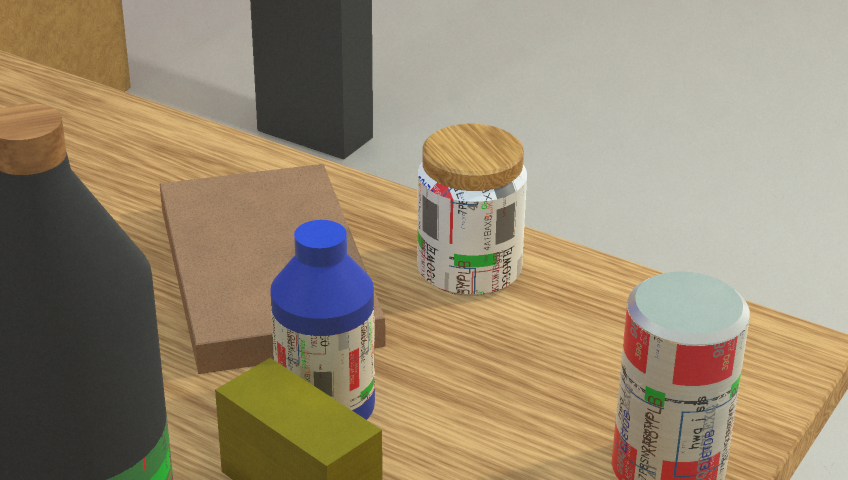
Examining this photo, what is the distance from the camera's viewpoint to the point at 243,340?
3.240 ft

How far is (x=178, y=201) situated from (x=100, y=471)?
461 mm

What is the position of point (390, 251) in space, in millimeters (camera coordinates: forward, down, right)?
(1112, 8, -24)

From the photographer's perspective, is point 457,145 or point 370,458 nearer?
point 370,458

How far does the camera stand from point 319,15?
234.4 centimetres

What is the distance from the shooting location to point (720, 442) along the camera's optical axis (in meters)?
0.877

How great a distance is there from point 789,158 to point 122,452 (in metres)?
1.944

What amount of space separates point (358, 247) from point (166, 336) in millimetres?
161

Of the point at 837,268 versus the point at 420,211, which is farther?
the point at 837,268

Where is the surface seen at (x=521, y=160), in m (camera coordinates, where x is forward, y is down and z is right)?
(1.032, -0.052, 0.064)

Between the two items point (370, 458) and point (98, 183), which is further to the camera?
point (98, 183)

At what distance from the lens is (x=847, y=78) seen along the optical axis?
2709 millimetres

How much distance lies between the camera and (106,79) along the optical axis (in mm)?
2587

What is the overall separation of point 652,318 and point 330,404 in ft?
0.602

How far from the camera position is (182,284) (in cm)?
103.5

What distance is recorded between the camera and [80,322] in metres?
0.638

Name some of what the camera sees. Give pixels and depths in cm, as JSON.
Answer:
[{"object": "bottle", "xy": [326, 317], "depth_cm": 89.9}, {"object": "jar", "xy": [471, 209], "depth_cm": 102.3}]

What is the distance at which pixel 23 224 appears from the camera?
24.78 inches
